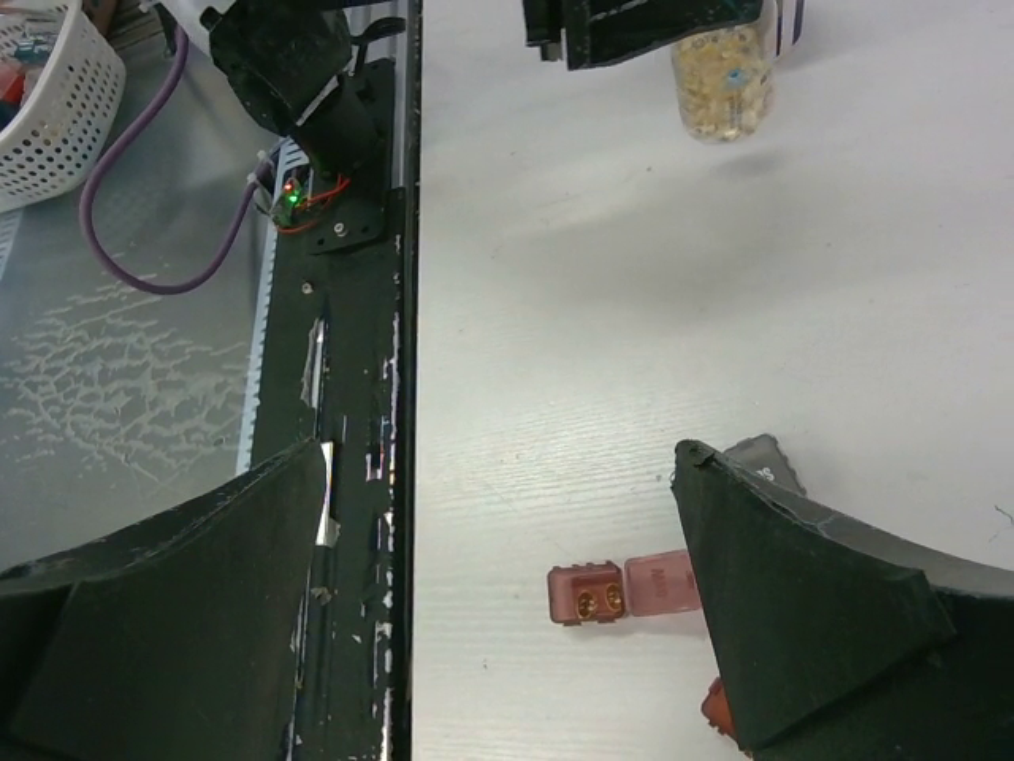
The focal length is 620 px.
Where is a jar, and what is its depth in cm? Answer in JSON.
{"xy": [723, 67], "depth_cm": 29.7}
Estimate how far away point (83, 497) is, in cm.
47.7
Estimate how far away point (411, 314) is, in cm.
44.6
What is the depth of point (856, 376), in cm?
33.0
